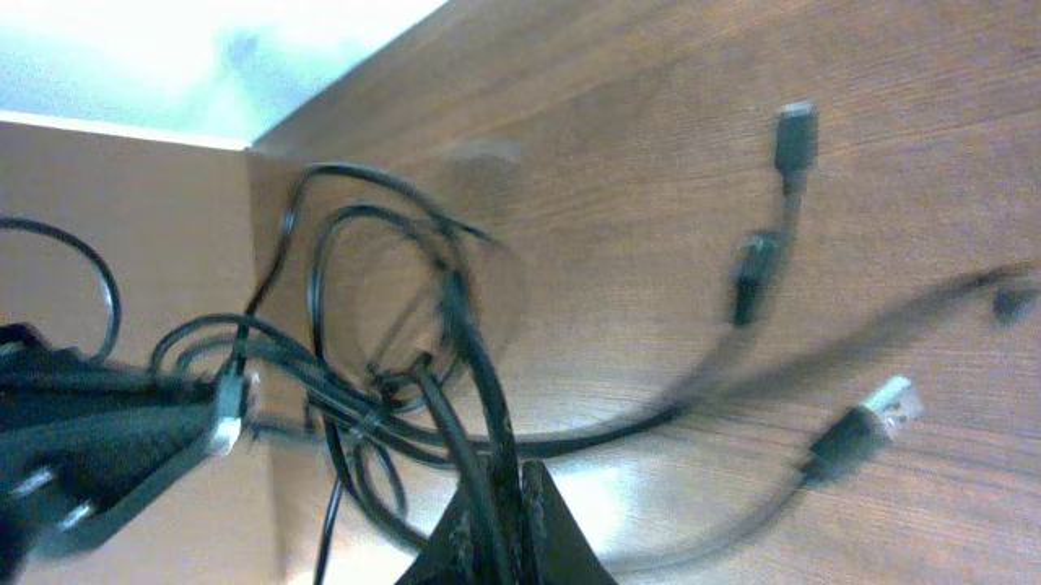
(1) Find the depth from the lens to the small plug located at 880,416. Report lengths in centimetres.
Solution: Measured from the camera, the small plug located at 880,416 is 28.8 cm away.
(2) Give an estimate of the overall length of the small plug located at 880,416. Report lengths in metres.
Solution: End to end, the small plug located at 880,416 spans about 0.082 m.
